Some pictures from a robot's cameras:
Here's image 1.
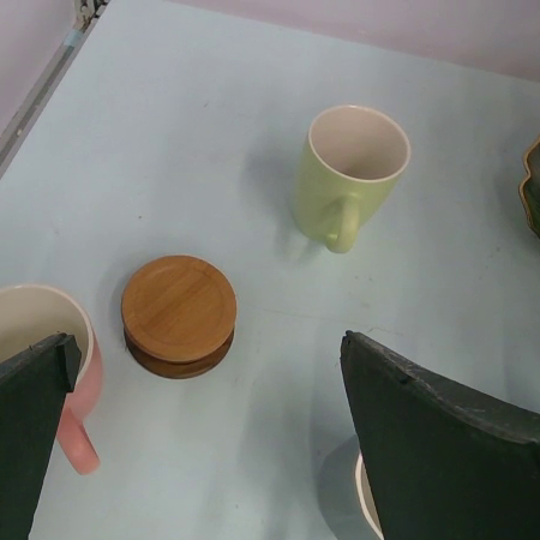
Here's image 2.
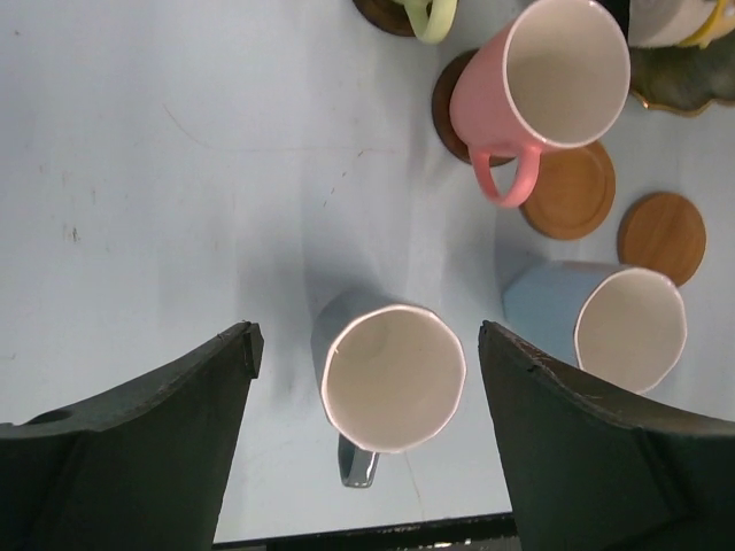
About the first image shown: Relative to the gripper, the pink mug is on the left.
